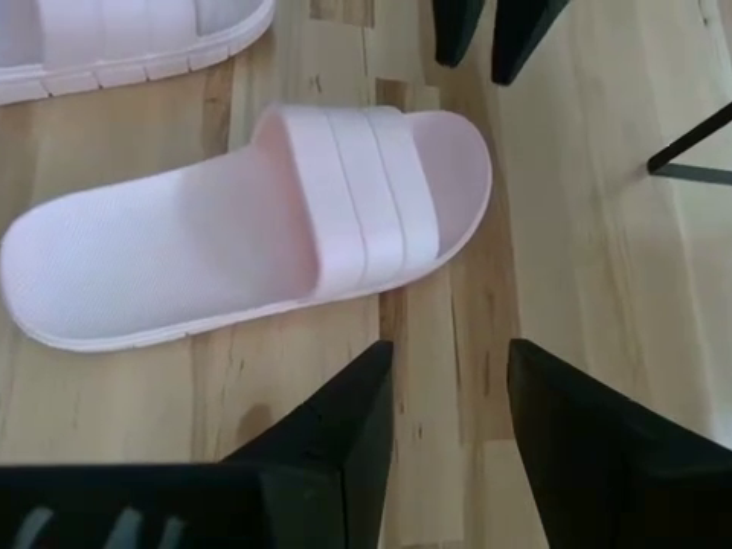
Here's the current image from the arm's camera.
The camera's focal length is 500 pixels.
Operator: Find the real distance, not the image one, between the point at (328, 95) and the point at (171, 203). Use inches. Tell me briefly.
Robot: Going straight from the point at (328, 95) to the point at (171, 203) covers 4.8 inches.
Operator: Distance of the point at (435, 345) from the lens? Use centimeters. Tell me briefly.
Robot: Measured from the camera, the point at (435, 345) is 28.2 centimeters away.
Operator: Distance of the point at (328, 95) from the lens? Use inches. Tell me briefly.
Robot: The distance between the lens and the point at (328, 95) is 12.3 inches.
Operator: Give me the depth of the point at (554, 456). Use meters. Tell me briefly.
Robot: Along the camera's viewing axis, the point at (554, 456) is 0.078 meters out.
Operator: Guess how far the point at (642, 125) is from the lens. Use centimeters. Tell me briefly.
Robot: Relative to the camera, the point at (642, 125) sits at a depth of 35.2 centimeters.
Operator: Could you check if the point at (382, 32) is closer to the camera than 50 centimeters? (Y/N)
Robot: Y
